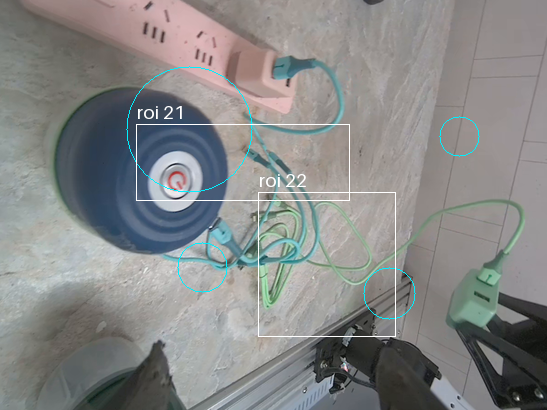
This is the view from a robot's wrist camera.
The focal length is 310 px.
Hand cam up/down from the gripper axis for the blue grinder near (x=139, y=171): up
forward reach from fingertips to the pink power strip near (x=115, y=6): 15.9 centimetres
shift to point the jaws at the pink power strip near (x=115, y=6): left 10.1 centimetres, then up 9.5 centimetres
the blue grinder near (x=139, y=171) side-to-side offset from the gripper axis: left 6.2 centimetres
